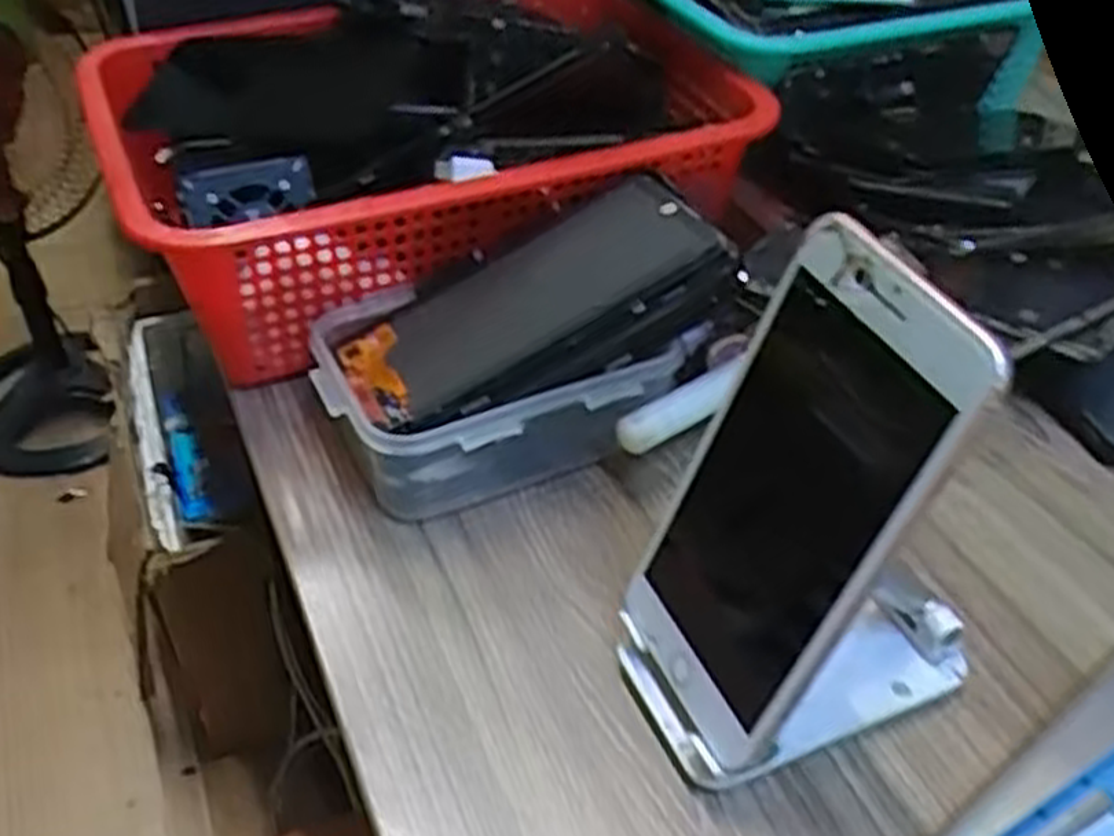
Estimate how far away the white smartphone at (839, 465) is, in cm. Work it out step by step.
Edges: (952, 300), (710, 791)
True size parallel to the image plane ≈ 15.7 cm
Size in the image = √((952 - 710)² + (791 - 300)²) = 547 px
Focal length ≈ 1090 px
Depth = focal length · true size / size in the image = 1090 · 15.7 / 547 = 31.3 cm
